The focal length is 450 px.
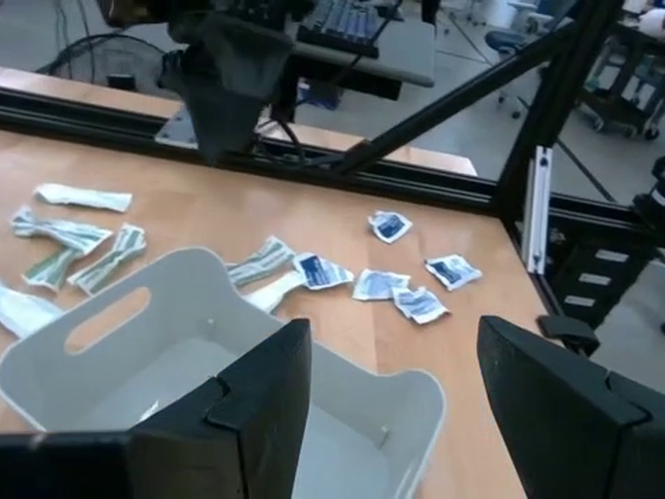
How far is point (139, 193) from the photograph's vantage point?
0.47 metres

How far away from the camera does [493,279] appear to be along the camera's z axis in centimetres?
47.4

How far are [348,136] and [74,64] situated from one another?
4.889ft

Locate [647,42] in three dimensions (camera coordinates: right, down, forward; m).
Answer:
(2.384, -1.567, 3.278)

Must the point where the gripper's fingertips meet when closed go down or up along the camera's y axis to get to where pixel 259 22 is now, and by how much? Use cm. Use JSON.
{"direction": "up", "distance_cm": 16.5}

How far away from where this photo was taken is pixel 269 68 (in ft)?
1.00

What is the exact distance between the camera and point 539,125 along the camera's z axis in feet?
1.68

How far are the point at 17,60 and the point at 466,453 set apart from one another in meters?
3.35

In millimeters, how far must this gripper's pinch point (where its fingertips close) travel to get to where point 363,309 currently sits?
293

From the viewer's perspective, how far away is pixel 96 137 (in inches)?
21.01

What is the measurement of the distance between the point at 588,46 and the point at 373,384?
1.377ft

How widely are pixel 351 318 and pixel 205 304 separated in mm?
128

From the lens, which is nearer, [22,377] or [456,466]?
[22,377]

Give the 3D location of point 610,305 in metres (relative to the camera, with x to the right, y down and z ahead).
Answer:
(0.411, 0.083, 0.642)

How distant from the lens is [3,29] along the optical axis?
3069 mm

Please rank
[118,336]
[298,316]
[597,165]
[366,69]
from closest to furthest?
[118,336], [298,316], [366,69], [597,165]

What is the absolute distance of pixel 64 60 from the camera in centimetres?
172.2

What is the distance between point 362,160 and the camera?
21.42 inches

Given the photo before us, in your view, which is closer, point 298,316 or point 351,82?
point 298,316

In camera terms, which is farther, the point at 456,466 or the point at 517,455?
the point at 456,466

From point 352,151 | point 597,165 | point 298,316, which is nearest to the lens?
point 298,316

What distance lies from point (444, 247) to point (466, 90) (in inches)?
6.88

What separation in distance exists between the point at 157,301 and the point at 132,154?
1.008 ft

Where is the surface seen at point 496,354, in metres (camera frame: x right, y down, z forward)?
(0.034, 0.022, 0.092)

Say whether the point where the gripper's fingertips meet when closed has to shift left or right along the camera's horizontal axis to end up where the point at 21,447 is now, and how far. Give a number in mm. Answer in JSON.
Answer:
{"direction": "left", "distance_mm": 39}

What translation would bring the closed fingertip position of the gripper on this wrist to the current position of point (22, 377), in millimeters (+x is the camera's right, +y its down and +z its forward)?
(-165, 42, 113)

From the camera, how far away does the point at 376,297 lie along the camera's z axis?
1.357 ft
